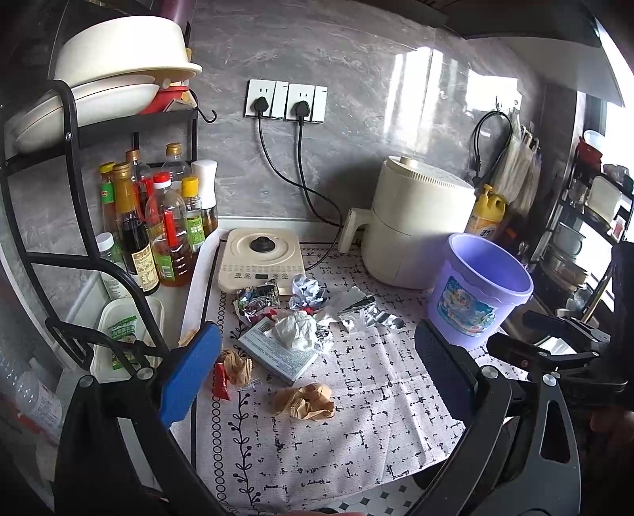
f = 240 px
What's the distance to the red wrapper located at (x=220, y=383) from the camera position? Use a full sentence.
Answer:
The depth of the red wrapper located at (x=220, y=383) is 0.260 m.
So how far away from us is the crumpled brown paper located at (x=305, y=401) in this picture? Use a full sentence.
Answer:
In camera coordinates, the crumpled brown paper located at (x=305, y=401) has a depth of 0.260 m.
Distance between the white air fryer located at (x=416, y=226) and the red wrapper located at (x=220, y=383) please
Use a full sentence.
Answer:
As the crow flies, the white air fryer located at (x=416, y=226) to the red wrapper located at (x=220, y=383) is 0.415 m.
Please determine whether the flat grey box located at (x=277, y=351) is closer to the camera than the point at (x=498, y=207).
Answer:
Yes
